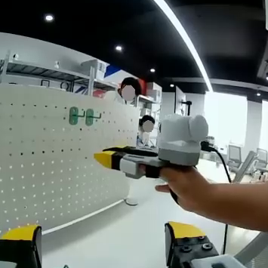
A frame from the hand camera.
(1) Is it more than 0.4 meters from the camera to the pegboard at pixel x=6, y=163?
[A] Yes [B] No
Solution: B
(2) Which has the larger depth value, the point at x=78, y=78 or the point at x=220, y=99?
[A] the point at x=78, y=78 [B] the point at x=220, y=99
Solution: B
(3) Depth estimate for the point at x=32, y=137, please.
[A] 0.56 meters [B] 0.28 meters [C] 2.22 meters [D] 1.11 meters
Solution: B
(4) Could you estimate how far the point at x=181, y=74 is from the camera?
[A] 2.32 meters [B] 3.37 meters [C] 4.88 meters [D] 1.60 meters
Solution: C
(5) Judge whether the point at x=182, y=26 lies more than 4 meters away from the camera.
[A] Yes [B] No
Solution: B
